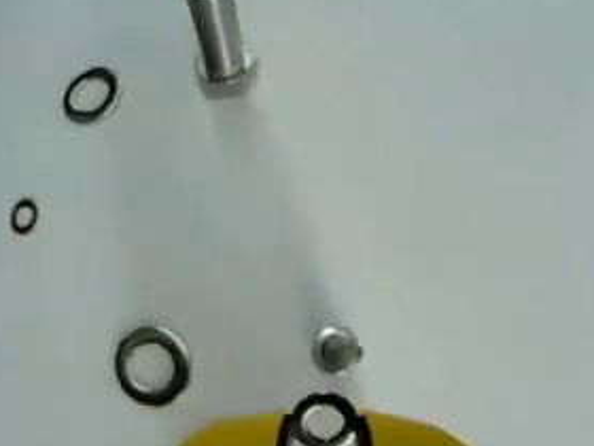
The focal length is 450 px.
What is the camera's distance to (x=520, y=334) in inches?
7.37

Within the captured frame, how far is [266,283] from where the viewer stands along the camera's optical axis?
0.194 m

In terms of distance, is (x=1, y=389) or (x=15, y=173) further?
(x=15, y=173)

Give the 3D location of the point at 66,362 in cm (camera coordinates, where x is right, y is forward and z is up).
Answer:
(-10.7, 18.3, -6.5)

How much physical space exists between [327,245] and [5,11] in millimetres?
273

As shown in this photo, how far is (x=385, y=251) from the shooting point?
0.650ft

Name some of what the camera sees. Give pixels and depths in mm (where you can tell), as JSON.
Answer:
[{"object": "small upright bolt", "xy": [338, 349], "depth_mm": 185}, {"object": "large upright bolt", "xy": [217, 28], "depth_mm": 176}, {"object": "large washer", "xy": [94, 92], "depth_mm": 221}, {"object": "small washer", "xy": [323, 425]}]

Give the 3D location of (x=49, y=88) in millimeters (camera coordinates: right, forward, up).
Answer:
(-142, 223, 77)

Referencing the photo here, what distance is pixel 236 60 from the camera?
0.202 meters

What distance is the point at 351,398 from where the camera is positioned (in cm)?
18.0

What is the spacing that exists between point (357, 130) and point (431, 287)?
8.3cm

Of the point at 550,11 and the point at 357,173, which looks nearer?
the point at 357,173

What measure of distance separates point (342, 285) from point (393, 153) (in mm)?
68

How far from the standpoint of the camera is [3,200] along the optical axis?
0.205m

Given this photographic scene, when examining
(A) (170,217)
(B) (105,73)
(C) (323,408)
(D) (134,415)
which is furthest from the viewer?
(B) (105,73)

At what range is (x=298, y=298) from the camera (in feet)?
0.632

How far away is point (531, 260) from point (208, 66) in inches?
7.13

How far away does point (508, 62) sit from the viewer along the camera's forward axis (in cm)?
22.8
